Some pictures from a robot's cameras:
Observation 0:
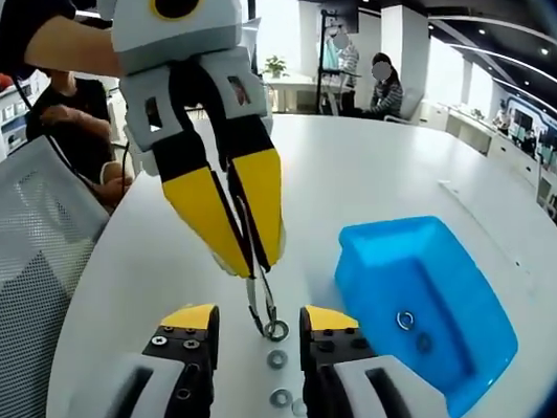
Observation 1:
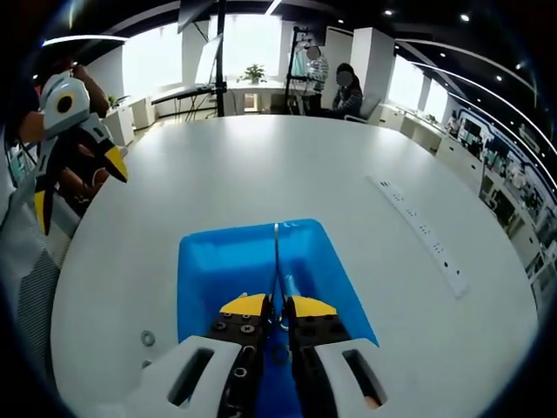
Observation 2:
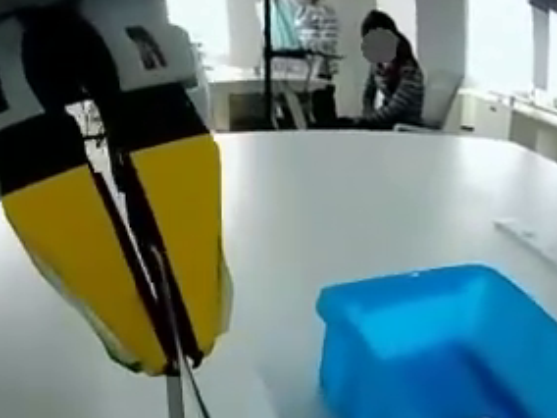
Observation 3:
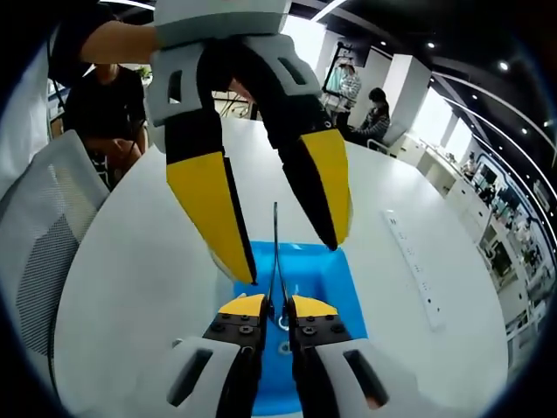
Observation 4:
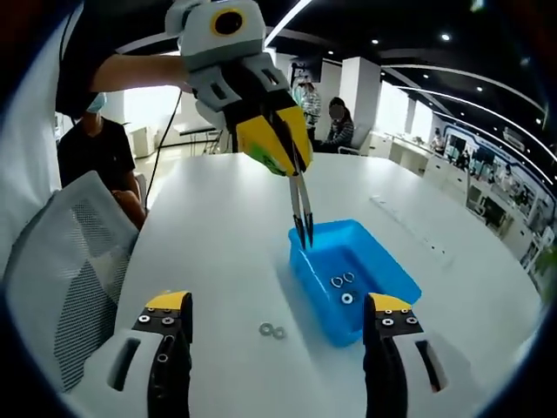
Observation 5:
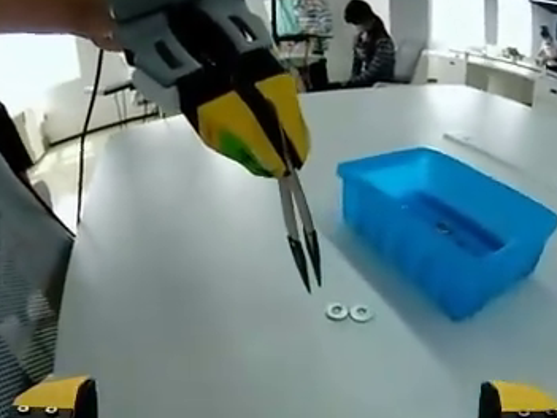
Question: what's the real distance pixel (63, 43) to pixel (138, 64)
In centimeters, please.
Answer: 452.7

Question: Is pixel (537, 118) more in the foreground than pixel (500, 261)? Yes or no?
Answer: No

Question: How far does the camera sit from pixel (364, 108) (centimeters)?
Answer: 69.0

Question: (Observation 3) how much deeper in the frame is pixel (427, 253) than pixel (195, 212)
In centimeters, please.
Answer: 25.8

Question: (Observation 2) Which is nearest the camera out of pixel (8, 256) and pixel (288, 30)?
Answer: pixel (8, 256)

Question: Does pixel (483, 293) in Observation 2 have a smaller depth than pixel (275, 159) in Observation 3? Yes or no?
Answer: Yes

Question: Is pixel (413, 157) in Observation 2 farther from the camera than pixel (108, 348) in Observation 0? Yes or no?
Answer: Yes

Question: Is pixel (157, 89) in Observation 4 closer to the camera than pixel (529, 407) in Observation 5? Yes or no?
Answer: No

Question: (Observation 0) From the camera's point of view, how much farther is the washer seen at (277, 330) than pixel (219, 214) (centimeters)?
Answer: 6.8

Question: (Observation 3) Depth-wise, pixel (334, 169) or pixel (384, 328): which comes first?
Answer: pixel (334, 169)

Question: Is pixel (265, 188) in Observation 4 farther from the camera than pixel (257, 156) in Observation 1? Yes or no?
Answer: Yes

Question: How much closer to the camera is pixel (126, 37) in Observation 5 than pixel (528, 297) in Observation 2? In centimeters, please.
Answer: 4.2

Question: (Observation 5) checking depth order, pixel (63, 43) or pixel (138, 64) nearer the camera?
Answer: pixel (138, 64)

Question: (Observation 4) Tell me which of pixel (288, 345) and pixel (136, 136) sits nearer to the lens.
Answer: pixel (288, 345)

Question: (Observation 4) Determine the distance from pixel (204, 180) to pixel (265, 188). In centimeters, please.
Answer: 18.5

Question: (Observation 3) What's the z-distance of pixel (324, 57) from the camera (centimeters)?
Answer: 272.7

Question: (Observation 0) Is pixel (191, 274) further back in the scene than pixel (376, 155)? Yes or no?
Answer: No

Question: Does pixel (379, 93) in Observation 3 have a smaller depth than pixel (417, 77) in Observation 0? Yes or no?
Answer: Yes

